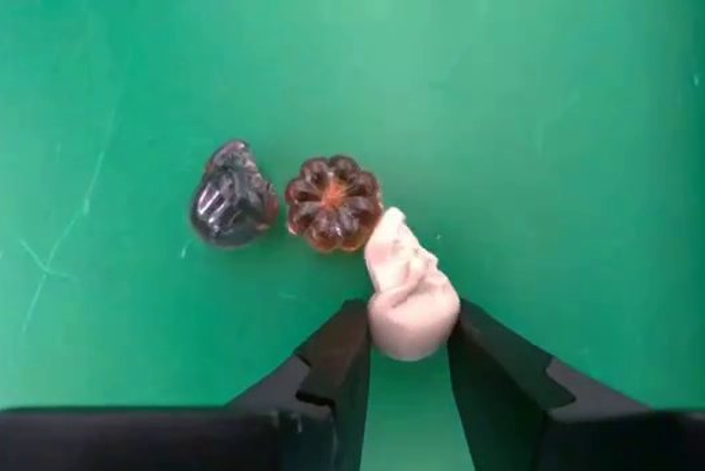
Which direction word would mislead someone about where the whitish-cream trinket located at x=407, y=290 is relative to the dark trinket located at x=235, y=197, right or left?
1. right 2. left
2.

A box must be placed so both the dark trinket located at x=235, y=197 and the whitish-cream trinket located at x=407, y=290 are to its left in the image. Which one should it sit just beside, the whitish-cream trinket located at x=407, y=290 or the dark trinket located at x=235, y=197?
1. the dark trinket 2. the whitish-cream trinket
2.

